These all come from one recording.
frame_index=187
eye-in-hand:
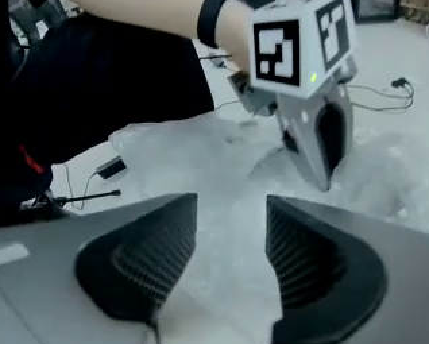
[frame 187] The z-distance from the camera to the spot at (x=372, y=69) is 71.4 centimetres.
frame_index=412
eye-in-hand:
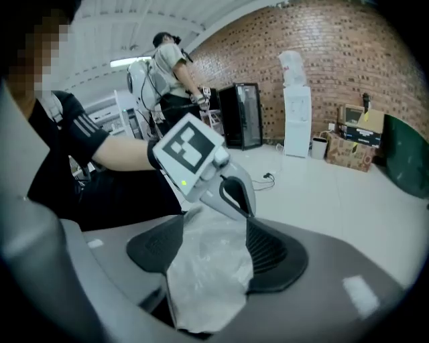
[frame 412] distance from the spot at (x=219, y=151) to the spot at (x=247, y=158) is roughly 129.3 centimetres
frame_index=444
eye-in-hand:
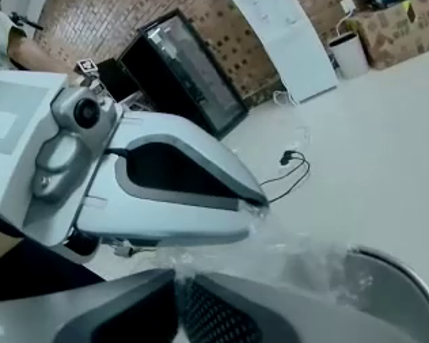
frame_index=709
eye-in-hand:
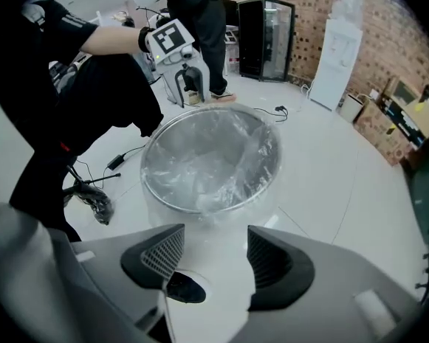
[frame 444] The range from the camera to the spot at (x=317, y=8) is 118.0 centimetres.
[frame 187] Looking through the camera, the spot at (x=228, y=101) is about 87.3 centimetres away.
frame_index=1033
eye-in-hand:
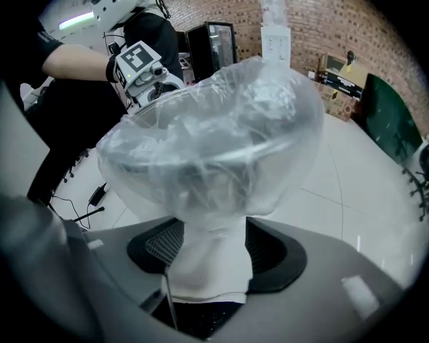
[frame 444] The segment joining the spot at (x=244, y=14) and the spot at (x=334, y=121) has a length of 78.2 centimetres.
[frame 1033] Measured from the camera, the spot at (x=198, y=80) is 132.1 centimetres away.
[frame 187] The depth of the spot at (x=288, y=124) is 17.7 centimetres.
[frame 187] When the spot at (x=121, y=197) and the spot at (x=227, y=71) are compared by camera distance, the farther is the spot at (x=227, y=71).
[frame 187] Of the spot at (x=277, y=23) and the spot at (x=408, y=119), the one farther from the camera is the spot at (x=408, y=119).
